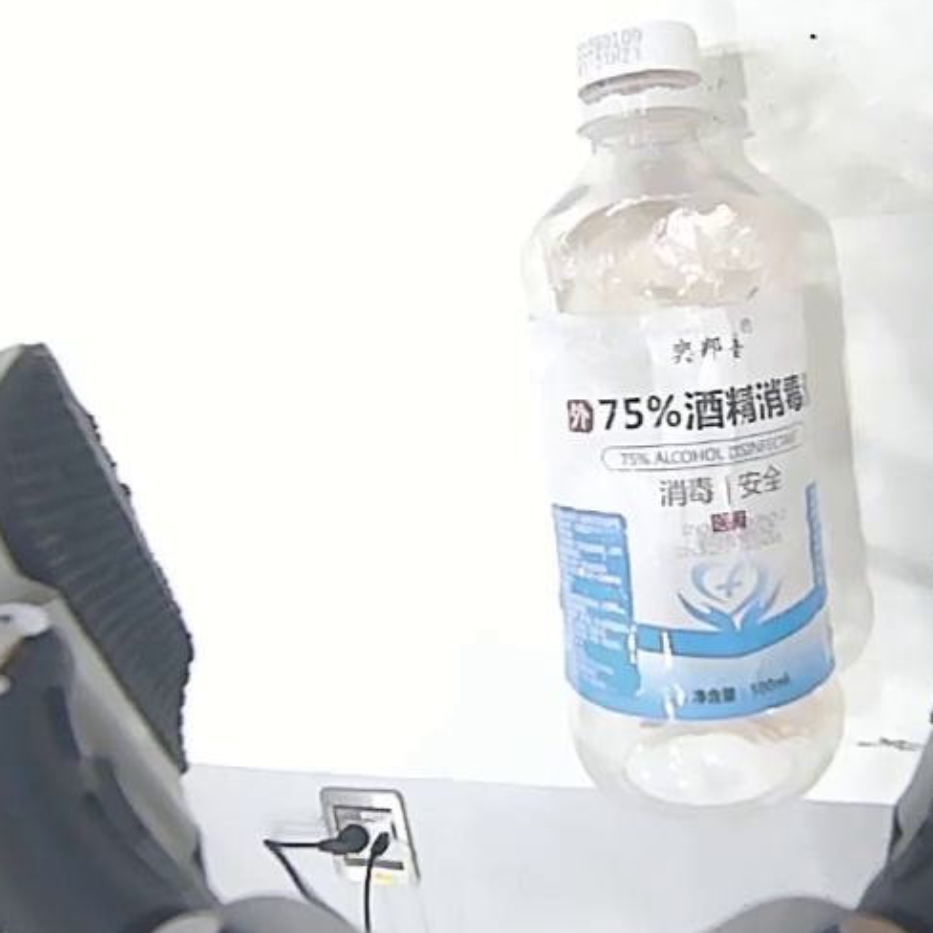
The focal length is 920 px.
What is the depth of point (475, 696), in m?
0.291
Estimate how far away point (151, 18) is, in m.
0.300
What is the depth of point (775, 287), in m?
0.199
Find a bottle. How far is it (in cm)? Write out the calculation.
Location: (681, 287)
Endpoints: (656, 21), (734, 805)
Size in pixels = sqrt((734 - 656)^2 + (805 - 21)^2) = 788 px
Physical size: about 17.4 cm
Distance from the camera = focal length * physical size / size in pixels = 920 * 17.4 / 788 = 20.3 cm
